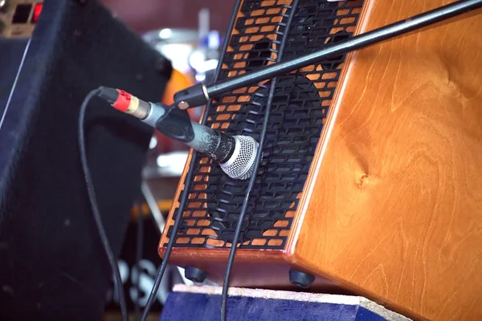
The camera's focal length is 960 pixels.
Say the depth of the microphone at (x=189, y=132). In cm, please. 104.8 cm
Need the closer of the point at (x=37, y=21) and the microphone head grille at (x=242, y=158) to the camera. the microphone head grille at (x=242, y=158)
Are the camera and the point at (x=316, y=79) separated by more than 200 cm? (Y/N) N
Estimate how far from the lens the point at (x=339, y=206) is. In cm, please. 107.0 cm
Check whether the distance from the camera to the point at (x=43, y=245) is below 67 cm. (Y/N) N
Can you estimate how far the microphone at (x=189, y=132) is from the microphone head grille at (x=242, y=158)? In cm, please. 7.7 cm
